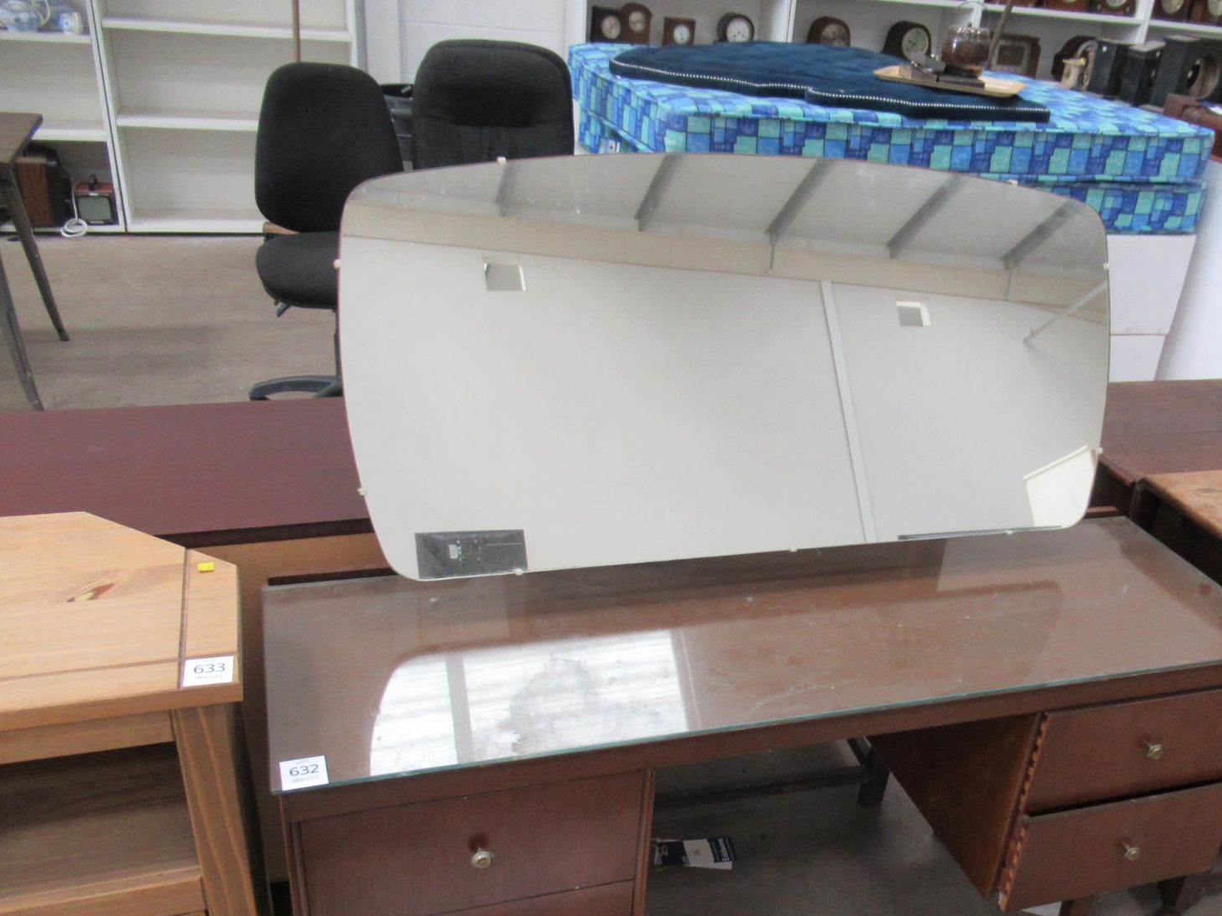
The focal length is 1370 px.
Along the camera's viewing axis, the glass table top is 1.81 m out.
The distance between the lens and the spot at (890, 201) is 2.02 m.
The blue patterned mattress is at a depth of 3.38 m.
Of the spot at (203, 668) and the frameless bevelled mirror, the one sitting further away is the frameless bevelled mirror.
